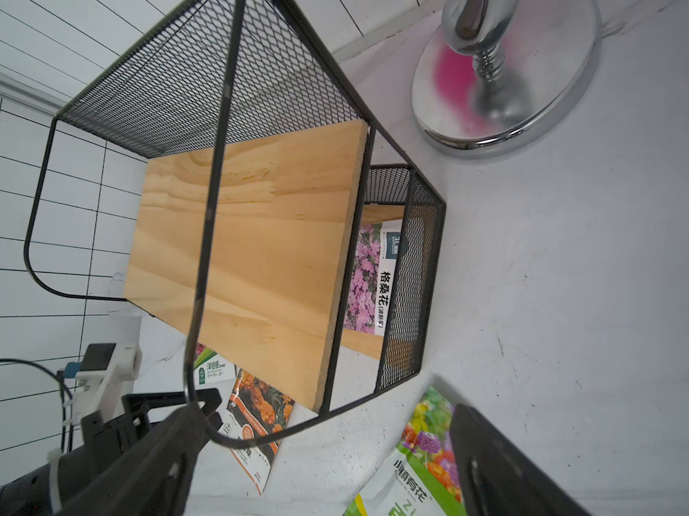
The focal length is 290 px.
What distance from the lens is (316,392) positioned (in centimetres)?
15.2

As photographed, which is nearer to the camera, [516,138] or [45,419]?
[516,138]

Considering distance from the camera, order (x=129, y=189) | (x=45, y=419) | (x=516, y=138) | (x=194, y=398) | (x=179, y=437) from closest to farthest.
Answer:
(x=179, y=437), (x=194, y=398), (x=516, y=138), (x=45, y=419), (x=129, y=189)

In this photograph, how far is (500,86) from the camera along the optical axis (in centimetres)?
25.8

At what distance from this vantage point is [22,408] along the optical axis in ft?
1.70

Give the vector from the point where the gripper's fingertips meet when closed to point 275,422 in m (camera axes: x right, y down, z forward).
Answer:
(-0.088, 0.155, 0.286)

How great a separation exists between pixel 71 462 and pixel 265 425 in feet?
0.74

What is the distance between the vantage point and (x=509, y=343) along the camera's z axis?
25.1cm

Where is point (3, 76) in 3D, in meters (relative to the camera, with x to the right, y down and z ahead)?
(-0.611, -0.303, 0.478)

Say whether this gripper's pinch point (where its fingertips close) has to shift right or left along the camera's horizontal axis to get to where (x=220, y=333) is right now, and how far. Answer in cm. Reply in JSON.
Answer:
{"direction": "left", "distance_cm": 8.3}

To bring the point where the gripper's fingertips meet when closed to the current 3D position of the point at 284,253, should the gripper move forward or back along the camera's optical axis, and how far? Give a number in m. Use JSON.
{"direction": "forward", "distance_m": 0.080}

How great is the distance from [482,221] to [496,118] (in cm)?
8.2

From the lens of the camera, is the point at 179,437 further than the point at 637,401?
No

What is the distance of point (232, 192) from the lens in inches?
8.37

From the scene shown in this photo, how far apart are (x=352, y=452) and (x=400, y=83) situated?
0.39m

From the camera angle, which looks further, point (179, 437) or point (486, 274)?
point (486, 274)

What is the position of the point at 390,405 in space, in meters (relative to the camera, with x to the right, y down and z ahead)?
(0.046, 0.141, 0.300)

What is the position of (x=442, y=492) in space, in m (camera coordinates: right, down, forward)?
(0.085, 0.191, 0.258)

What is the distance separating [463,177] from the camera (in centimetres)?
28.7

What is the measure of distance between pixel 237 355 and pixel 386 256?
169 millimetres

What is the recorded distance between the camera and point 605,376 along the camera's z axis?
21.8 cm

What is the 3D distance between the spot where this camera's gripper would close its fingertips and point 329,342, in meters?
0.06

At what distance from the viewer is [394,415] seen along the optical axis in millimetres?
297

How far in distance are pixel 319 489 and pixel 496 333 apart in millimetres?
259

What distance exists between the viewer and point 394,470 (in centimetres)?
28.4

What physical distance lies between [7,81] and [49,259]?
31.0cm

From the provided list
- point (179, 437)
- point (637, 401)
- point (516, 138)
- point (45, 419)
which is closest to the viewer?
point (179, 437)
